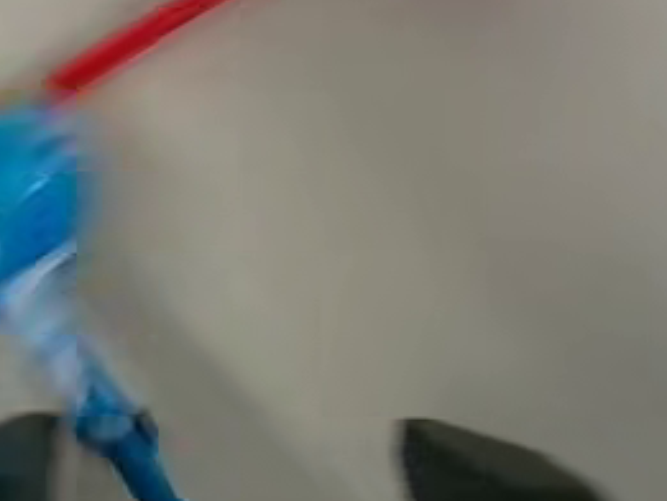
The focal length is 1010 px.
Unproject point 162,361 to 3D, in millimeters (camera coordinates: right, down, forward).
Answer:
(-21, 14, 123)

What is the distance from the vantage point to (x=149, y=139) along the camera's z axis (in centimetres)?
13.4

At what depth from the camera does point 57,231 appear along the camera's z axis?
0.11 metres

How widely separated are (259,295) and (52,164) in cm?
3.3

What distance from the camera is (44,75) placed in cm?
13.3

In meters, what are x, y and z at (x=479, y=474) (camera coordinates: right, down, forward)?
(0.012, 0.019, 0.085)

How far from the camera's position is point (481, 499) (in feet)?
0.28

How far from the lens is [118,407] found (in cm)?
10.6

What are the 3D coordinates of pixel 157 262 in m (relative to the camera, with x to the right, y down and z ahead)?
(-0.023, 0.001, 0.128)

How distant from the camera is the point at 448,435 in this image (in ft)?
0.33

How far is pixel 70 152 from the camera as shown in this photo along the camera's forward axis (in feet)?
0.37

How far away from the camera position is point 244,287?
13.1 centimetres

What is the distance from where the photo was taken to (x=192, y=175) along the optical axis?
134mm
